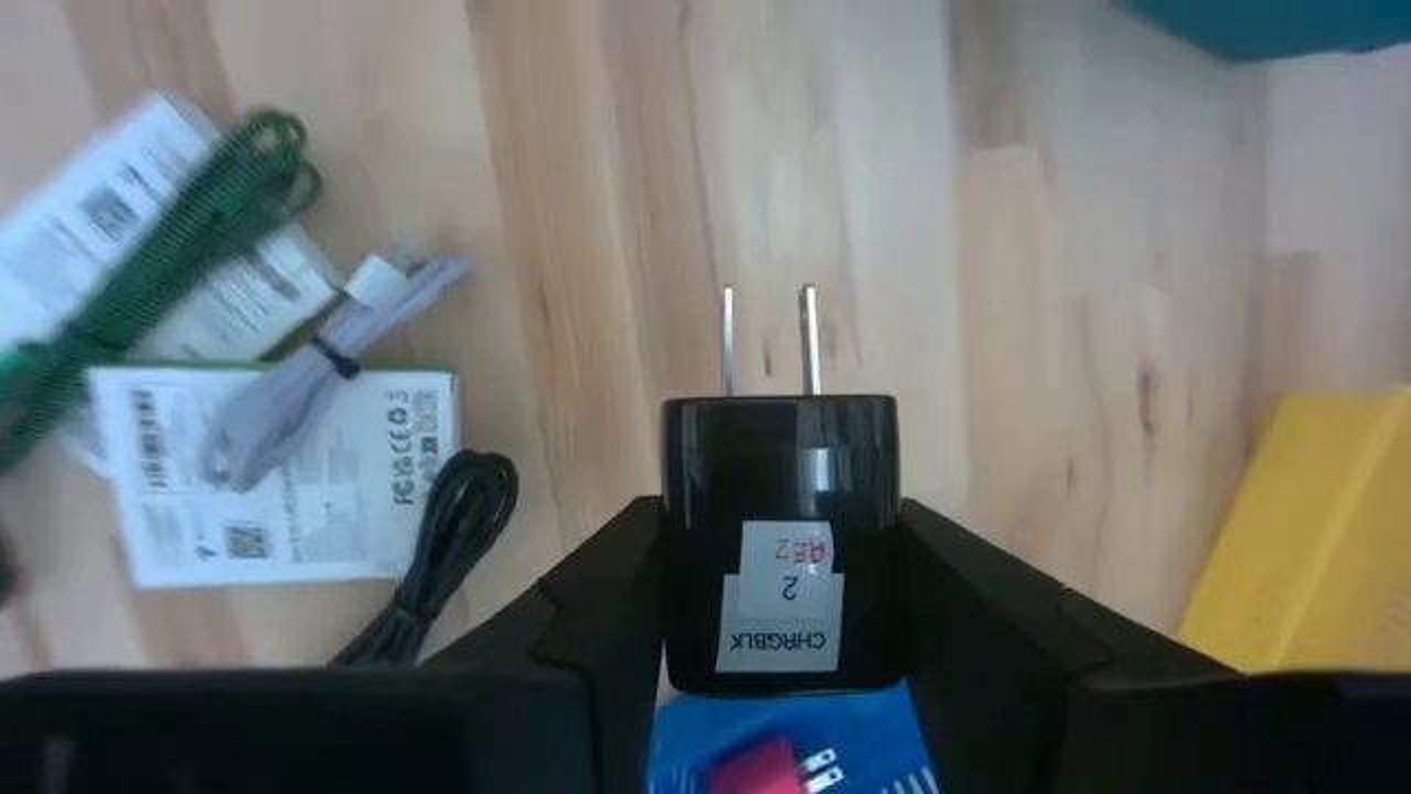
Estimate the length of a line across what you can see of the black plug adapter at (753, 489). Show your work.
True span: about 3.1 cm
Edge pixels: (664, 491), (898, 488)
Span in the image = sqrt((898 - 664)^2 + (491 - 488)^2) = 234 px
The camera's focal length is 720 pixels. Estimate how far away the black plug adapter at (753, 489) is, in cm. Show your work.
Distance from the camera = focal length * true span / span in the image = 720 * 3.1 / 234 = 9.5 cm
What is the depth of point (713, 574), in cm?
9.3
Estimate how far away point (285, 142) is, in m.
0.234
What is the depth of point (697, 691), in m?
0.094
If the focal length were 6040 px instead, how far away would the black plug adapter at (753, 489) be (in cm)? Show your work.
Distance from the camera = focal length * true span / span in the image = 6040 * 3.1 / 234 = 80.0 cm
